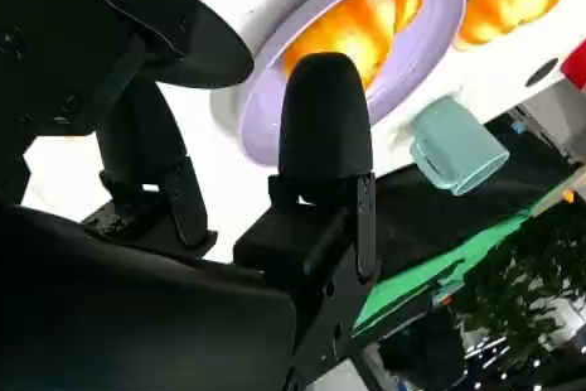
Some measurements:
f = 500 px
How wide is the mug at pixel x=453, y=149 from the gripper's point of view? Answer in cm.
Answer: 10.4 cm
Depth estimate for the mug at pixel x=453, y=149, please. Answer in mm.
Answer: 545 mm
